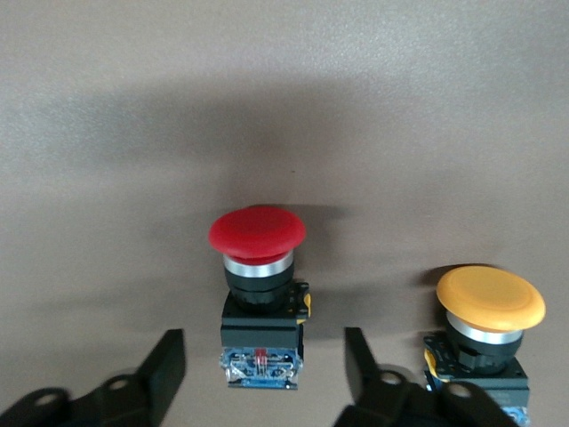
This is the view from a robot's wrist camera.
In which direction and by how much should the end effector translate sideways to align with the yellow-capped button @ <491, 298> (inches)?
3.7 to the right

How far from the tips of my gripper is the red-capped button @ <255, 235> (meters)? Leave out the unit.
0.060

